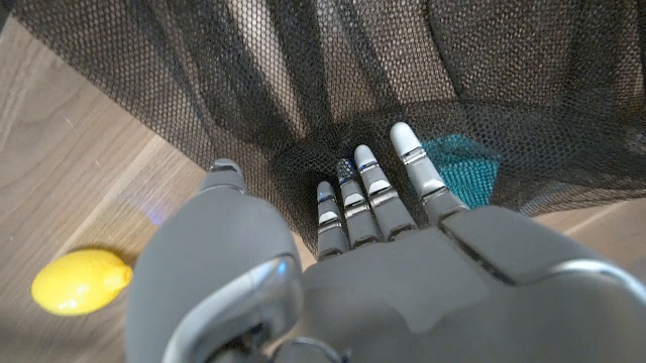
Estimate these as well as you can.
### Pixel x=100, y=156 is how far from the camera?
18.6 cm.

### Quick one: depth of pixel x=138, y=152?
18.8 cm.

